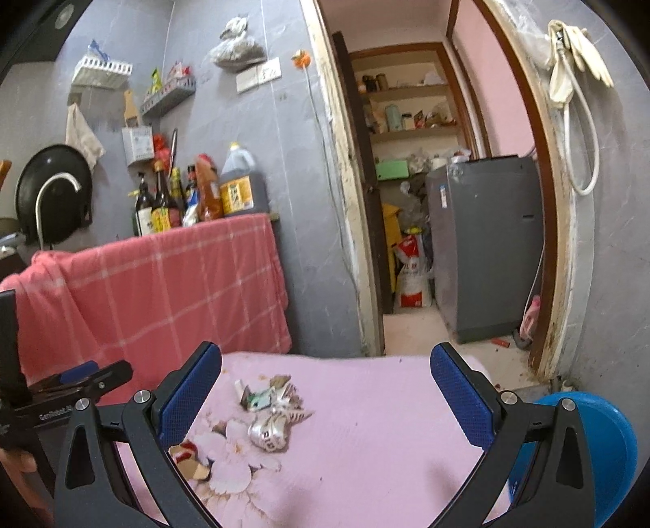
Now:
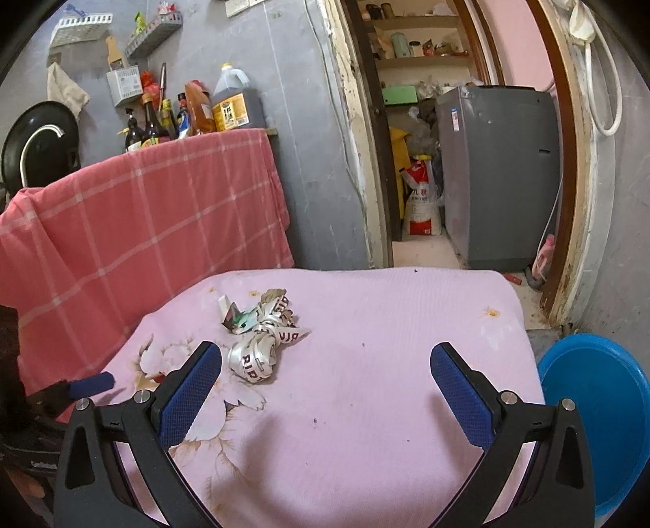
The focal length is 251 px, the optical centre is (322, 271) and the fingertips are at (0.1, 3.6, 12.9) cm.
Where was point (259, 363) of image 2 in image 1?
[276, 437]
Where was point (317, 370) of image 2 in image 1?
[321, 442]
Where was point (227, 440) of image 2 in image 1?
[253, 493]
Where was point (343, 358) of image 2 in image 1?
[341, 434]
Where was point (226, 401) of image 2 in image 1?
[250, 465]
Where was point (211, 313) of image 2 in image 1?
[227, 392]
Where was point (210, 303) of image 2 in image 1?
[224, 383]
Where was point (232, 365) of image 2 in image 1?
[253, 438]
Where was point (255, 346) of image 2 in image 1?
[272, 425]
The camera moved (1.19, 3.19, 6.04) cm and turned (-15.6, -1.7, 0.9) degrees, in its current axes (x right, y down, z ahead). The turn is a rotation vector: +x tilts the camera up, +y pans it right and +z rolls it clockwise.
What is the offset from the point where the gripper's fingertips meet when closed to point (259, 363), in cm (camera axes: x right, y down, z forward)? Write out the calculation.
Same point in image 1: (276, 437)
Lens distortion: too large to triangulate
Depth ≈ 17.2 cm
Right of the camera ≈ -4.7 cm
Down from the camera ≈ 6.8 cm
From the fingertips = (right, down, depth) - fingertips = (-4.7, 6.8, 17.2) - (0.1, 3.6, 12.9) = (-4.8, 3.2, 4.3) cm
Between the fingers? no
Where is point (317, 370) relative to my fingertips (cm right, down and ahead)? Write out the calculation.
Same point in image 1: (321, 442)
Lens distortion: too large to triangulate
Depth ≈ 18.2 cm
Right of the camera ≈ -0.4 cm
Down from the camera ≈ 7.6 cm
From the fingertips = (right, down, depth) - fingertips = (-0.4, 7.6, 18.2) - (0.1, 3.6, 12.9) = (-0.5, 4.0, 5.3) cm
Between the fingers? no
